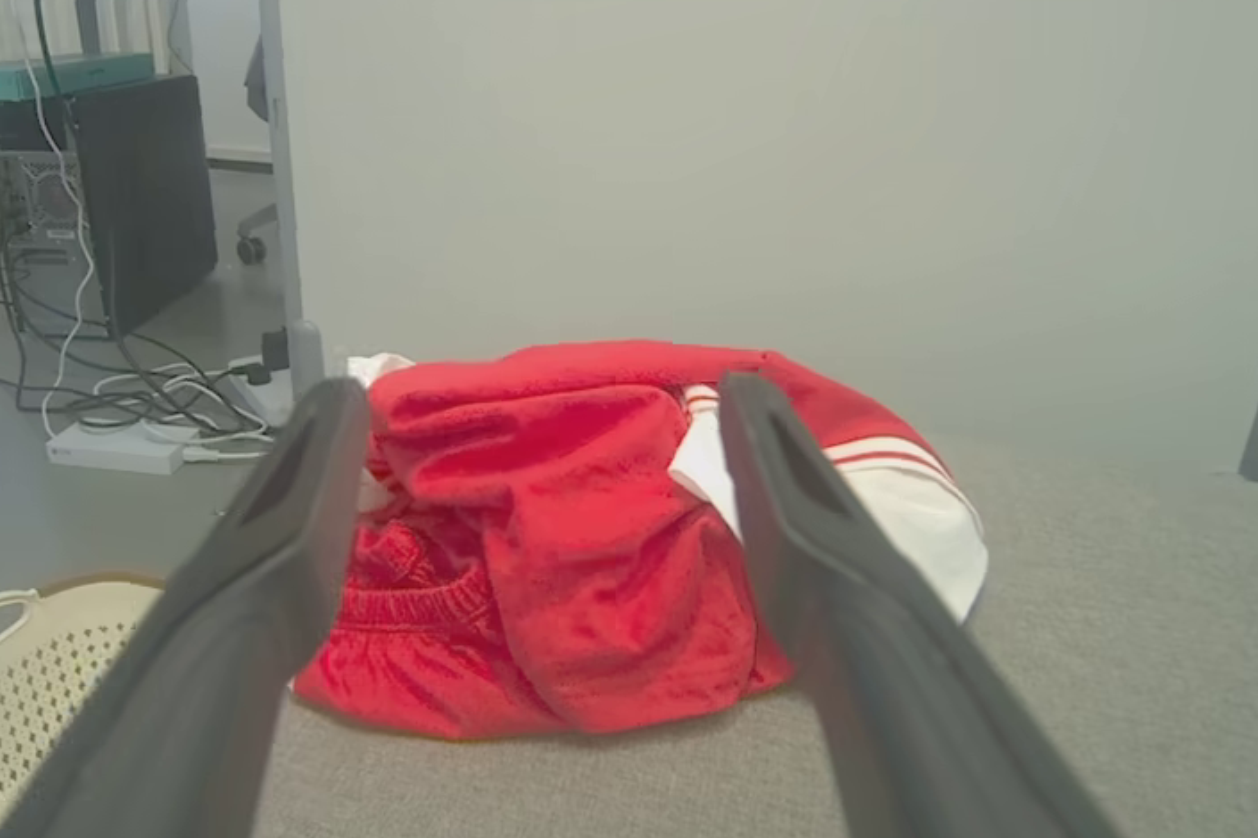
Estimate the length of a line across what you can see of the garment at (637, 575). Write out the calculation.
Physical span ≈ 14.1 cm
Endpoints: (627, 343), (645, 724)
Apparent span = √((645 - 627)² + (724 - 343)²) = 381 px
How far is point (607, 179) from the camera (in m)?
0.872
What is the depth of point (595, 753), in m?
0.285
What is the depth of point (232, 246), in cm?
244.7
